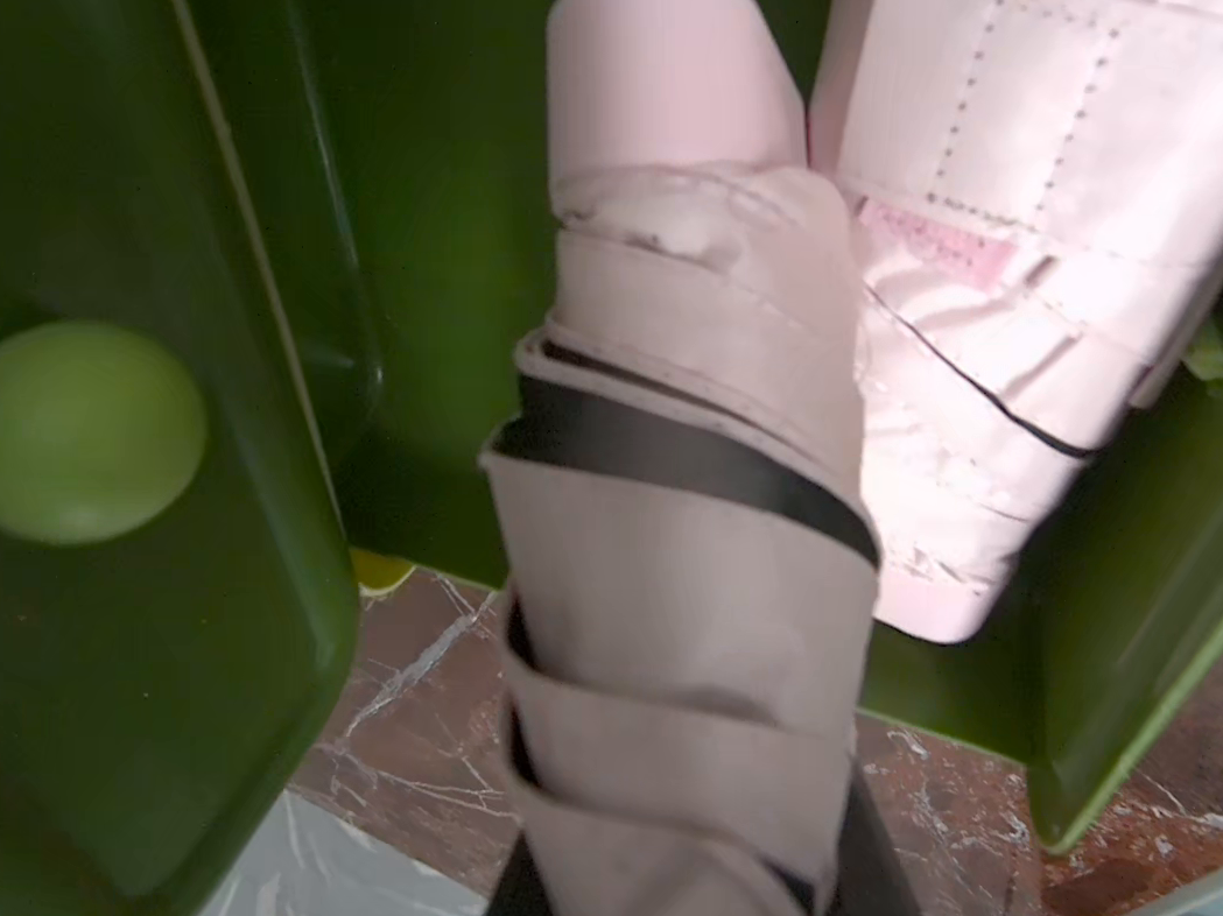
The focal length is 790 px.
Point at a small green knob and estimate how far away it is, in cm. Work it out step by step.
Position in the image: (78, 415)
Edge pixels: (74, 321), (74, 544)
Size in the image = 544 - 321 = 223 px
Actual size ≈ 2.3 cm
Depth = focal length · actual size / size in the image = 790 · 2.3 / 223 = 8.1 cm
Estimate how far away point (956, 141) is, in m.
0.100
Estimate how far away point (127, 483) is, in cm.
8.8
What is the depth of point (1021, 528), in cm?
14.6
